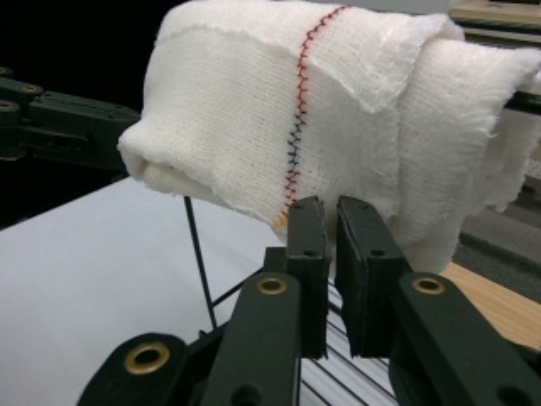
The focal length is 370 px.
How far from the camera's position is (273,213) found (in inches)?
5.57

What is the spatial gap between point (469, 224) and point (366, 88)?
1473 mm

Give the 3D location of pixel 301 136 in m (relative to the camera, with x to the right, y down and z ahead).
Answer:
(0.011, -0.024, 0.131)

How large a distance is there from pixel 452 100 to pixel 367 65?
2.7 cm

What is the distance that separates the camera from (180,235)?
0.464 meters

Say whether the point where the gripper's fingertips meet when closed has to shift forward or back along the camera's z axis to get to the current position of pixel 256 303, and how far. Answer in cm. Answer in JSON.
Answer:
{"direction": "back", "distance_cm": 4.8}

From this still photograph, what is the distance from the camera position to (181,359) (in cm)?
5.5

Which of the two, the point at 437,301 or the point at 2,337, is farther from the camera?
the point at 2,337

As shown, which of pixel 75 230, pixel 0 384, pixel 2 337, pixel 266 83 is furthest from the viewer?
pixel 75 230

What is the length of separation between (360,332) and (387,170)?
5.8cm

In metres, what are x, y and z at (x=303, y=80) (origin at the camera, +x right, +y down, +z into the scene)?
(0.011, -0.041, 0.124)

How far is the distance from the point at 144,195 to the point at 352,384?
0.383 m

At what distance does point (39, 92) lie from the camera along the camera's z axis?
17.3cm

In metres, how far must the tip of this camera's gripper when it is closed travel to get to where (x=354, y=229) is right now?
0.026

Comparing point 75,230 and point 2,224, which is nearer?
point 75,230

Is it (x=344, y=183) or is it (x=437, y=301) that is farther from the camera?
(x=344, y=183)

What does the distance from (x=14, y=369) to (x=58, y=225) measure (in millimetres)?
205

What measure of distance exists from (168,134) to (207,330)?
0.244 meters

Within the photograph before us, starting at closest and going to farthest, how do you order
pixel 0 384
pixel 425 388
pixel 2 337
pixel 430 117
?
1. pixel 425 388
2. pixel 430 117
3. pixel 0 384
4. pixel 2 337

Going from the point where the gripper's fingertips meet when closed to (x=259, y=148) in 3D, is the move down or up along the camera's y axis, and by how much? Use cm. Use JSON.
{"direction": "up", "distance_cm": 2.7}

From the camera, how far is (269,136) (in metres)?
0.136

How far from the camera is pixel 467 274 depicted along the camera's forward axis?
15.92 inches

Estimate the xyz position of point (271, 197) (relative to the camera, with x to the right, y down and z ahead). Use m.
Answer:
(0.001, -0.002, 0.140)

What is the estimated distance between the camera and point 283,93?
0.130m

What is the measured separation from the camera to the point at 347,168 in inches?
4.86

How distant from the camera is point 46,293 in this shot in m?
0.397

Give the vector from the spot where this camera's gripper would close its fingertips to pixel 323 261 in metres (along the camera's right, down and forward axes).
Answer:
(-0.006, 0.006, -0.036)
